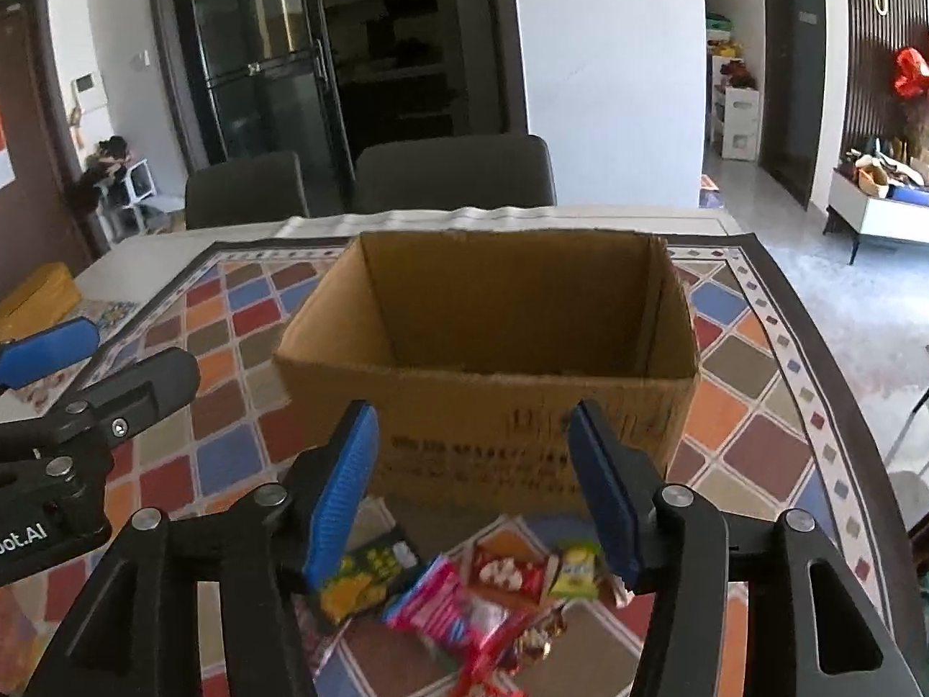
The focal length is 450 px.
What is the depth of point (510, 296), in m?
0.345
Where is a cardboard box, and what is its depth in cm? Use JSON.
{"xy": [472, 341], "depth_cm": 38.0}
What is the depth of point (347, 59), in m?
3.200
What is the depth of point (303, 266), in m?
0.649
